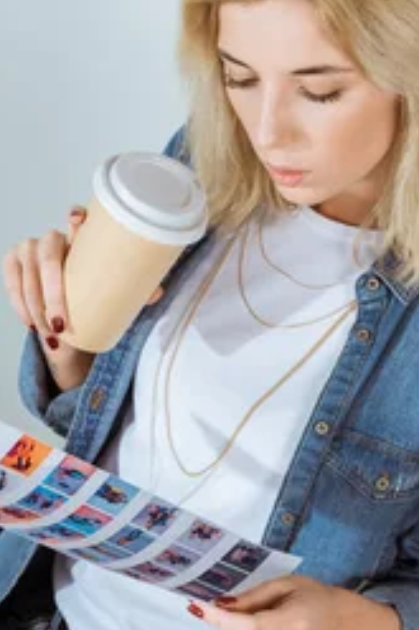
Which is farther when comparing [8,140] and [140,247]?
[8,140]

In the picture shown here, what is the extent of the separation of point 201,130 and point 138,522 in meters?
0.46

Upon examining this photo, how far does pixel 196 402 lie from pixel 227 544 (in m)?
0.33

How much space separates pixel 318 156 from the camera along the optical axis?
50.6 inches

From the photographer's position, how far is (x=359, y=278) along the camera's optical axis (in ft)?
4.57

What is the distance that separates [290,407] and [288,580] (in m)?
0.24

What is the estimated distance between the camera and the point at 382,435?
138 centimetres

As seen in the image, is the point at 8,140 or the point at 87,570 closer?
the point at 87,570

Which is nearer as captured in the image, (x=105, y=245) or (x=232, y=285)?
(x=105, y=245)

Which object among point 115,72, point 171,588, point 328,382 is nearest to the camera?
point 171,588

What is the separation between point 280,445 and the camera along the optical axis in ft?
4.53

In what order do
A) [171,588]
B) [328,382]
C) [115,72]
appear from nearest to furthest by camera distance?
[171,588] < [328,382] < [115,72]

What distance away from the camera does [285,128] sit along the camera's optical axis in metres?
1.26

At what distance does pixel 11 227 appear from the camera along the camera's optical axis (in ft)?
7.63

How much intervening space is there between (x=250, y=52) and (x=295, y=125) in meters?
0.06

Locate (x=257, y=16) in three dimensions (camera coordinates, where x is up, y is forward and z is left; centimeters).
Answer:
(22, 124, -4)

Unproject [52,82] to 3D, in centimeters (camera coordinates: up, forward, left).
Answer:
(30, 220, 20)

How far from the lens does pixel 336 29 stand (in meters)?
1.22

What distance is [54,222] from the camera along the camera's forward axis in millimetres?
2303

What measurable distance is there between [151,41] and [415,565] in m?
0.97

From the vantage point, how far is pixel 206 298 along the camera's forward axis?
56.8 inches

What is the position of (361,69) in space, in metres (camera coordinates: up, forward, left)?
(0.18, 1.24, -0.11)

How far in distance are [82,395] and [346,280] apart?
0.24m
